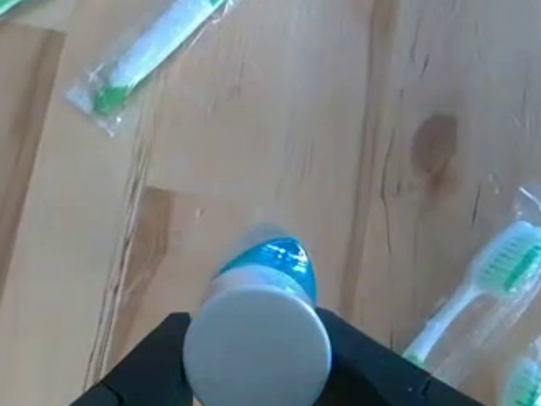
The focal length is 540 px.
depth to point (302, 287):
10 cm
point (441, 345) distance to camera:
21 cm
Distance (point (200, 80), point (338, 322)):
14 cm
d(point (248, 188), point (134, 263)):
5 cm
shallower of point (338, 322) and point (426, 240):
point (338, 322)
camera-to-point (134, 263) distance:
20 cm
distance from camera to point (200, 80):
22 cm
